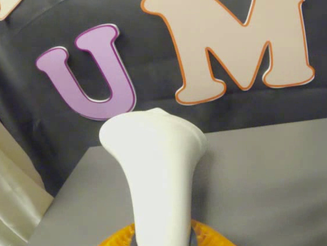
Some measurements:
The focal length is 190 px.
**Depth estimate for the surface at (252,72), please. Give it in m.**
~0.346 metres

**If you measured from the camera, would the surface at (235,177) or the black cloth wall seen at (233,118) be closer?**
The surface at (235,177)

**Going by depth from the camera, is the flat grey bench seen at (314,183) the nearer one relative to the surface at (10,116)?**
Yes

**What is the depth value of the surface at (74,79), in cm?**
~42.8 centimetres

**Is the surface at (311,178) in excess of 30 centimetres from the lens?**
No

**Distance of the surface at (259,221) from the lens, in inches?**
~6.4 inches

